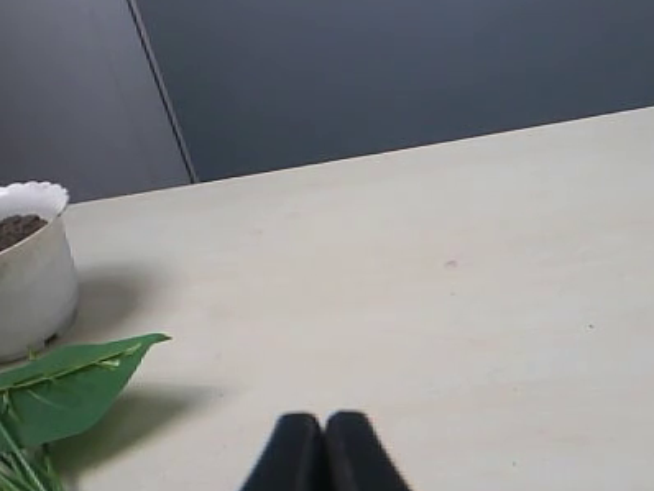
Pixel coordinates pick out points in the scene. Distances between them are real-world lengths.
The distance from pixel (135, 304) to pixel (281, 273) is 11.1 centimetres.
The front-to-back separation from pixel (163, 480) back to pixel (454, 306) is 8.0 centimetres.
Pixel (270, 17) is at a depth of 99.1 centimetres.
The range from the camera to pixel (400, 74) is 100.7 centimetres.
